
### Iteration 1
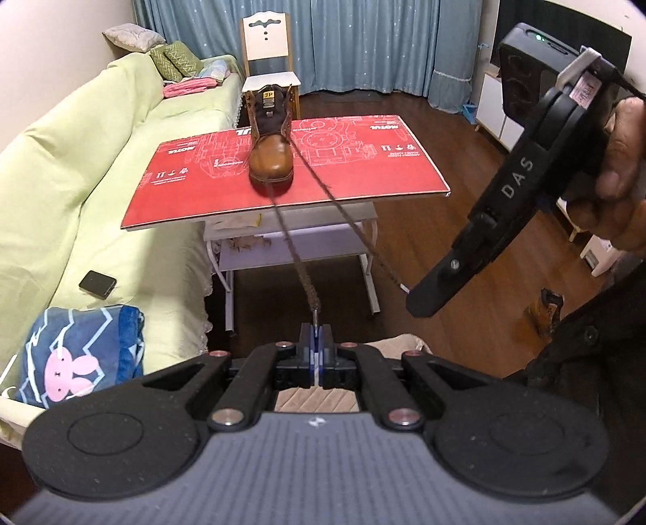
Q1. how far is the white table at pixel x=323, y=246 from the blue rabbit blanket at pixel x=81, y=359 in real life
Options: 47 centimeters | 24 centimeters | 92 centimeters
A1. 92 centimeters


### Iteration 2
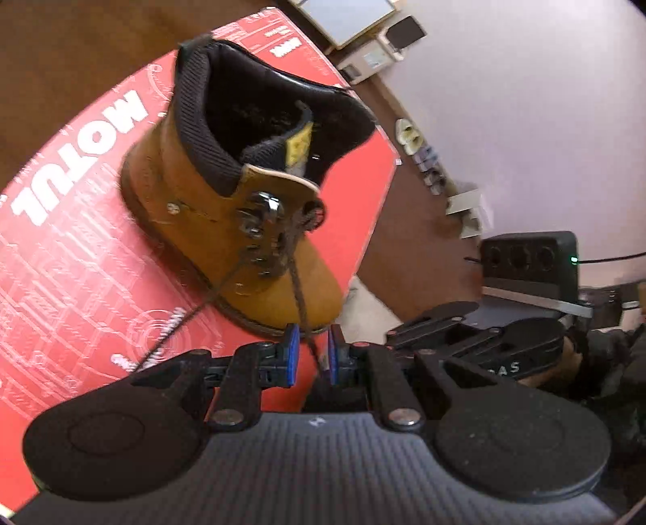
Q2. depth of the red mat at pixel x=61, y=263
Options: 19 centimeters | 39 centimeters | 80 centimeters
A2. 19 centimeters

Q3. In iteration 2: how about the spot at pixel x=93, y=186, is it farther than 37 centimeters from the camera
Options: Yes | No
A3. No

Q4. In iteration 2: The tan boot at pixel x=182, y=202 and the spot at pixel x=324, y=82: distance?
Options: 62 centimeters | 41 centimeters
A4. 41 centimeters


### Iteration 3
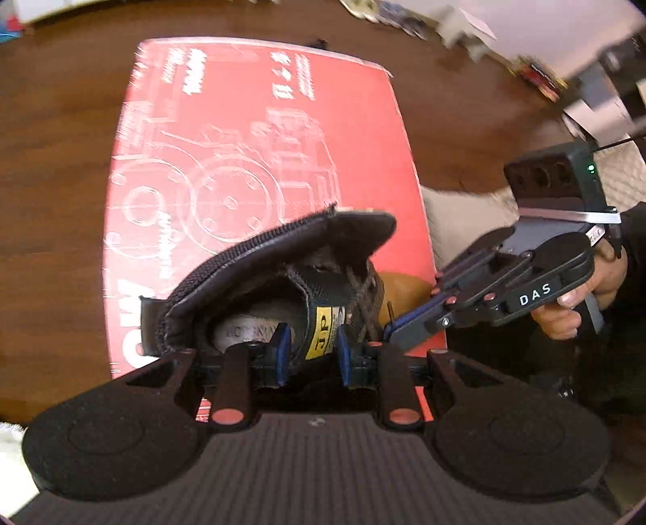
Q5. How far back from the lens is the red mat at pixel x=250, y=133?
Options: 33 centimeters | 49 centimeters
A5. 33 centimeters

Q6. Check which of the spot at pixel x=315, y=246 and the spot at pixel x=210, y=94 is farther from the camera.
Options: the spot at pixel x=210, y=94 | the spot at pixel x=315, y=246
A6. the spot at pixel x=210, y=94

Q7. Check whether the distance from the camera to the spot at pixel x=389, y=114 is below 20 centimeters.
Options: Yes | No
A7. No

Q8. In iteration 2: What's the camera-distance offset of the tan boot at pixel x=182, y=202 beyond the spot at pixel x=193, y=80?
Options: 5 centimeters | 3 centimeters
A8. 5 centimeters


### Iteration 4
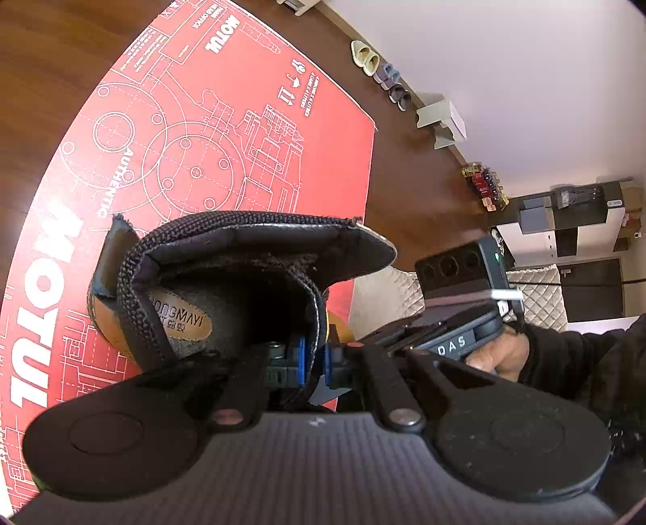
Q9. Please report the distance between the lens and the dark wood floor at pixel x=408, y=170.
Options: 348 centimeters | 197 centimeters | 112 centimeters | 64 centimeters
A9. 197 centimeters

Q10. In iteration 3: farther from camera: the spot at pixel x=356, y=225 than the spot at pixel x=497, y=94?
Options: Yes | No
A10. No

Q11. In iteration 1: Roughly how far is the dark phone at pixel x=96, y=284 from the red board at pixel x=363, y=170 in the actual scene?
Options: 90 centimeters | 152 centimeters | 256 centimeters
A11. 90 centimeters


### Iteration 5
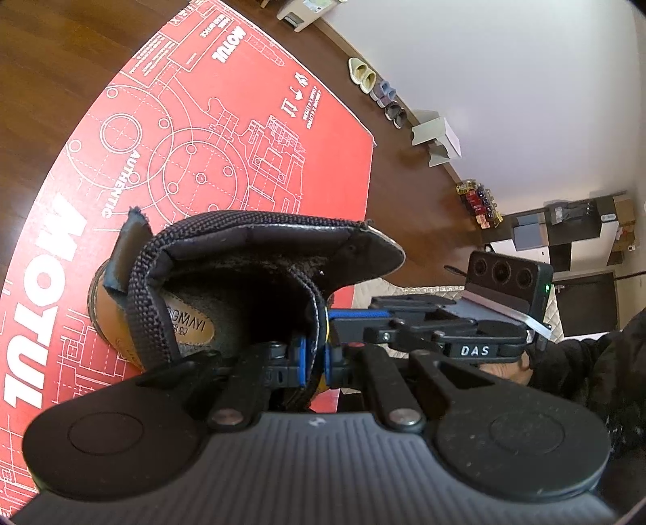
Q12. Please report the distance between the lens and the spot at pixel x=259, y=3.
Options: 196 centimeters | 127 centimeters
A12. 127 centimeters

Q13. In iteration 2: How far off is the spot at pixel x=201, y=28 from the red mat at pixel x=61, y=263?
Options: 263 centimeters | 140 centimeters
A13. 140 centimeters

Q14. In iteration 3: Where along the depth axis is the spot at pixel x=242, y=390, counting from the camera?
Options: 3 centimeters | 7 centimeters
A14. 7 centimeters

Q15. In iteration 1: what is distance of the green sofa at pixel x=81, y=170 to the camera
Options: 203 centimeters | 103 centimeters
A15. 103 centimeters

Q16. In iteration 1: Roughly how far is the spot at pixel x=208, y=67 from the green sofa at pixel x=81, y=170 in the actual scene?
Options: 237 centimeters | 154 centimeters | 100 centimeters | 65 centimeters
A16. 154 centimeters

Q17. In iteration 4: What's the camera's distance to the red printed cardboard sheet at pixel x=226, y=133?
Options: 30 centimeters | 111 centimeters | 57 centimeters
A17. 30 centimeters

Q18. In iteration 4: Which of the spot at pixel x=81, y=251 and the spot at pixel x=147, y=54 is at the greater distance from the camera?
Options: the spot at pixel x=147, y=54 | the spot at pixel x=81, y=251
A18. the spot at pixel x=147, y=54

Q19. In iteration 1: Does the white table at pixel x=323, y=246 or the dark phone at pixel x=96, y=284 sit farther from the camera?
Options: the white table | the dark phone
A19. the white table

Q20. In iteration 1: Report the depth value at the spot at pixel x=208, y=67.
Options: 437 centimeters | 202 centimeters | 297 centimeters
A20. 202 centimeters

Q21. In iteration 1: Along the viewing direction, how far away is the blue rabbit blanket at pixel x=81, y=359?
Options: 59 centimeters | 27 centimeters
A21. 59 centimeters

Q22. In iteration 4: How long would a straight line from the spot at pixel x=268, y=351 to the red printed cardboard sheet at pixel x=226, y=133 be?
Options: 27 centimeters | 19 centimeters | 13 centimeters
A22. 27 centimeters

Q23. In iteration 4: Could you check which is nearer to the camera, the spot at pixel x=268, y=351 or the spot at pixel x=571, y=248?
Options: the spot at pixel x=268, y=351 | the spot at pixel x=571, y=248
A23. the spot at pixel x=268, y=351

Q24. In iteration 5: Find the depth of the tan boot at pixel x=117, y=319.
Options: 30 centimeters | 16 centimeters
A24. 16 centimeters

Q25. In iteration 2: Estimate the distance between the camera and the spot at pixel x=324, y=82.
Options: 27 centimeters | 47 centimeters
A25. 47 centimeters

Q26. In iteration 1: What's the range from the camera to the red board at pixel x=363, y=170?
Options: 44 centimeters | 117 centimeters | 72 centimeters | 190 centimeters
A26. 72 centimeters

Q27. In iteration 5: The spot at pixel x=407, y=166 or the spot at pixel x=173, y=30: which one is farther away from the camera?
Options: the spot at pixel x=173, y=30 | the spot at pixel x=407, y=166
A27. the spot at pixel x=407, y=166

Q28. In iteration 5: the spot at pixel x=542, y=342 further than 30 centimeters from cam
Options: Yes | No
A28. No

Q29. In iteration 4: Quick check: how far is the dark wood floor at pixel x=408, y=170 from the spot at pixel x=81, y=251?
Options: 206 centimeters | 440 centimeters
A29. 206 centimeters

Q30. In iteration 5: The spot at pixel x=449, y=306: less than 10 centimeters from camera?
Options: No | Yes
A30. No

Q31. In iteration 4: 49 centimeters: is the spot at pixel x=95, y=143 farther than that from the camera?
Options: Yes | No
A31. No

